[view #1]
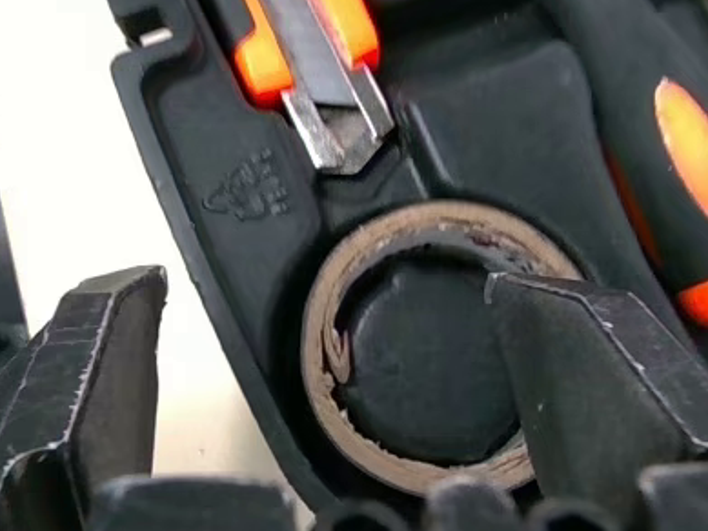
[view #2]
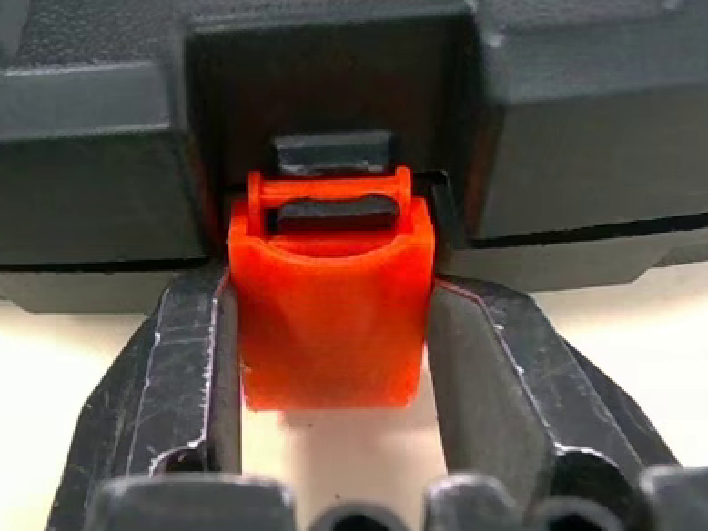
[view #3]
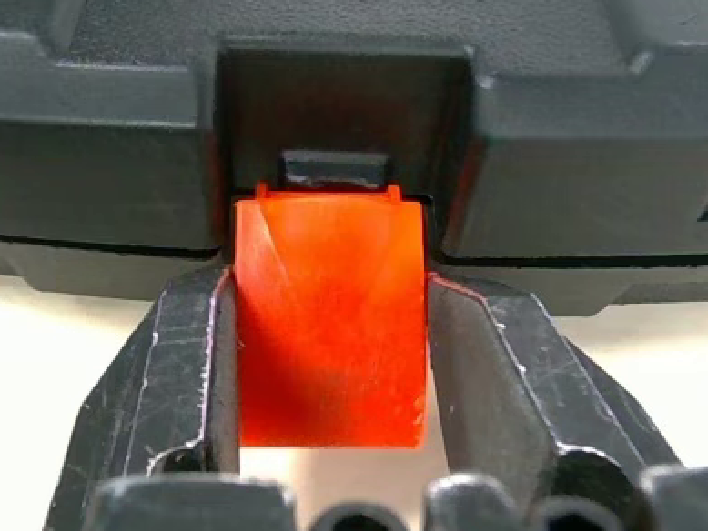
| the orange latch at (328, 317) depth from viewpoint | 100 mm |
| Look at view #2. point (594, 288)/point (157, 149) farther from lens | point (594, 288) |
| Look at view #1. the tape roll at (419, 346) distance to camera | 129 mm |
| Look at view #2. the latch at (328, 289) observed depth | 94 mm |
